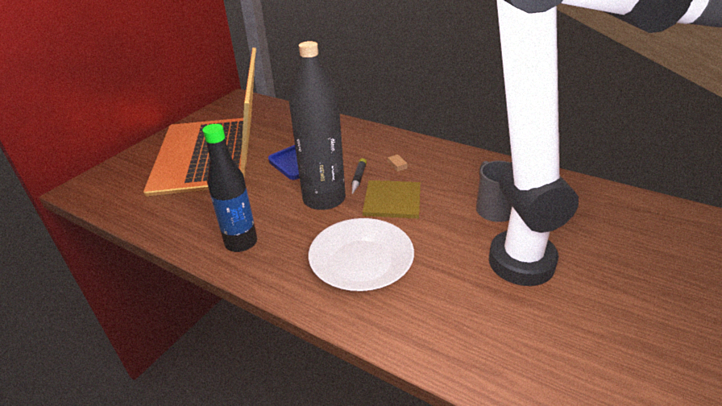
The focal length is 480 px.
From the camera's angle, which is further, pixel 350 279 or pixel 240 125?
pixel 240 125

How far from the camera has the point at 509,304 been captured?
0.74 metres

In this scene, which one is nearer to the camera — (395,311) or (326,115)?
(395,311)

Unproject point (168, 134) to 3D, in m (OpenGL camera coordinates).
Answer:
(-0.475, 0.170, -1.196)

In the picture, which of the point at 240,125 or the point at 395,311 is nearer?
the point at 395,311

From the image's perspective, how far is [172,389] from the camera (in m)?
1.38

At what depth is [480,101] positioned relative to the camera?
278.6 centimetres

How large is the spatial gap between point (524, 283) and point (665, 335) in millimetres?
200

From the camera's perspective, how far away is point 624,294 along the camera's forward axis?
2.455ft

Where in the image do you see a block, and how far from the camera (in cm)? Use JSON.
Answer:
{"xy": [397, 163], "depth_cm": 104.8}

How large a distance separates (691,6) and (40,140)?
1150mm

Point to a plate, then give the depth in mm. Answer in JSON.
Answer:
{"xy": [361, 254], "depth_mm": 837}

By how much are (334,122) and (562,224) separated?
409mm

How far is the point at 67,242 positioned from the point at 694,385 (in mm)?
1211

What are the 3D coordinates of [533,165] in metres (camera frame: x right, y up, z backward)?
(0.232, 0.051, -0.652)

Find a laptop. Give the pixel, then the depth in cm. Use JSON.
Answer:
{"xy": [191, 152], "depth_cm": 112.0}

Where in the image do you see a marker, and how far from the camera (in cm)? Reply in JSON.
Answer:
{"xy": [358, 174], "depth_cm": 101.2}

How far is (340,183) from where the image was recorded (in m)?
0.93

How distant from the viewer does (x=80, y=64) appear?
3.331 feet

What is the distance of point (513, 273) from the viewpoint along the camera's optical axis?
2.486 ft

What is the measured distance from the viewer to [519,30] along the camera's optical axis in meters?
0.54
